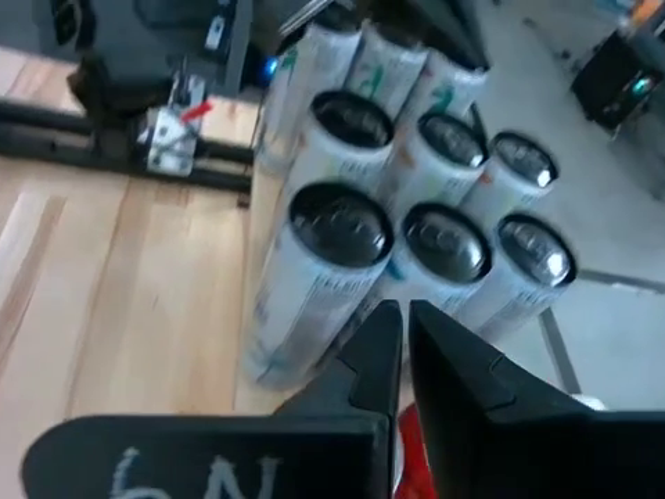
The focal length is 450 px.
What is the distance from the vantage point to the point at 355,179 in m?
0.27

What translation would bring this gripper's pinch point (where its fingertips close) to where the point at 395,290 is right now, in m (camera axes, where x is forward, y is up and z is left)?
(0.124, -0.003, -0.013)

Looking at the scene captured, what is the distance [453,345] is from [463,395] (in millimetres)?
14

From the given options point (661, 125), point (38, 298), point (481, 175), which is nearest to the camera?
point (481, 175)

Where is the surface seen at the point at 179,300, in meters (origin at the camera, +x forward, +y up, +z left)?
(0.497, -0.054, 0.162)

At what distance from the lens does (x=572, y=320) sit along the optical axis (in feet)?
6.03

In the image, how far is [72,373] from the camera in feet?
1.40

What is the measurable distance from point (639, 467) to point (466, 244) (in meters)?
0.21

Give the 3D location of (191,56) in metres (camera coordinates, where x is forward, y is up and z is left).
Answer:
(1.698, 0.714, 0.514)

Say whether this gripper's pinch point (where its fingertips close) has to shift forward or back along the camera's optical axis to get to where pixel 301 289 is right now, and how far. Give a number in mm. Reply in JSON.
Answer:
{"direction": "forward", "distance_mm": 110}

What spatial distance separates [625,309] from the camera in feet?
6.47

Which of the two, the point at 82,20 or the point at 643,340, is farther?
the point at 643,340

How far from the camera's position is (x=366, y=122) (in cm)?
27.1

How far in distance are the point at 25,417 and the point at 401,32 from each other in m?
0.42

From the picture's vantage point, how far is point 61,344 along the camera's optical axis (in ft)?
1.44

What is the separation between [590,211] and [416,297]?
2.57 metres

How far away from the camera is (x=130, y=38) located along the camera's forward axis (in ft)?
1.52

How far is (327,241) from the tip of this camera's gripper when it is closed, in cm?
10.6

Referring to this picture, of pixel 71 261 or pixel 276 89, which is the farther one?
pixel 71 261

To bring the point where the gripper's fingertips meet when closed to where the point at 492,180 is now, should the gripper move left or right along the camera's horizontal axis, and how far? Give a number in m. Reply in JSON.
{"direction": "right", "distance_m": 0.089}

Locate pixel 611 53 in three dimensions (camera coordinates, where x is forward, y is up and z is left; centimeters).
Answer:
(289.7, 134.2, -191.0)

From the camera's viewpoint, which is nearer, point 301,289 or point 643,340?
point 301,289

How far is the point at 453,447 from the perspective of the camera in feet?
0.23

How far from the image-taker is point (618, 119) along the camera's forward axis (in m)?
2.98

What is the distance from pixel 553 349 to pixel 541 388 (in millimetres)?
1883

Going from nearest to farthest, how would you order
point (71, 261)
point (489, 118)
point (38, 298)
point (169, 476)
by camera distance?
point (169, 476)
point (38, 298)
point (71, 261)
point (489, 118)

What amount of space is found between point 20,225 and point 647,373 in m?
2.15
